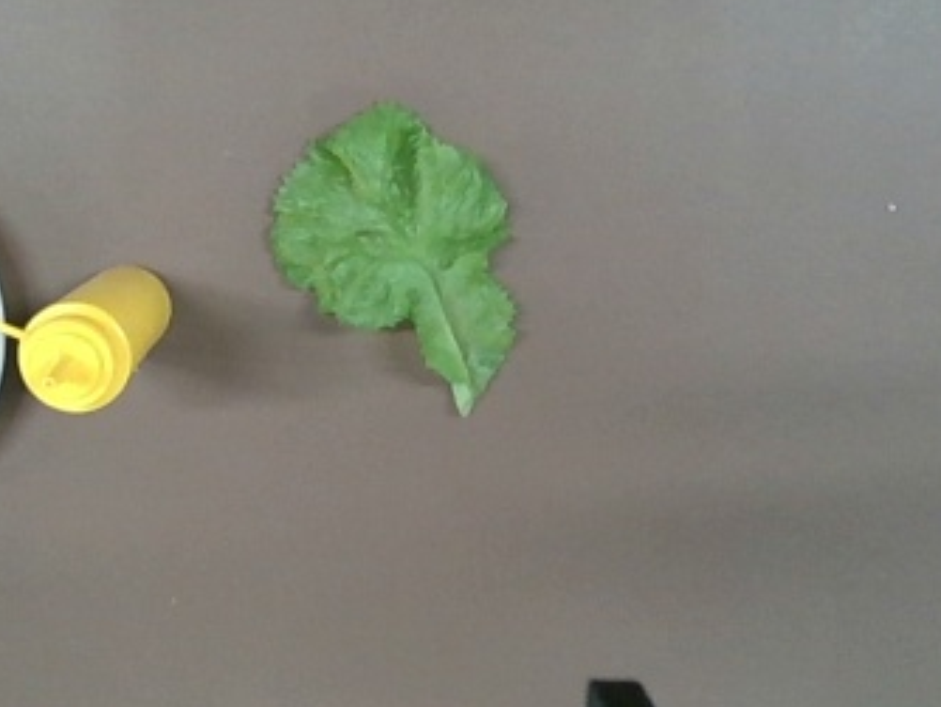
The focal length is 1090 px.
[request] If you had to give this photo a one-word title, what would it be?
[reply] Lettuce
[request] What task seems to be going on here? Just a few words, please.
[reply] Possibly food preparation
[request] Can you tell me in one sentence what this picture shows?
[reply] A frilly green leaf and a yellow squeeze bottle sit on a plain grayish-brown surface, seen from above.
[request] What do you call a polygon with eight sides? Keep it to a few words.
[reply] An octagon
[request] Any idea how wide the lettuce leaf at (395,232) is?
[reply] roughly 14.6 centimeters
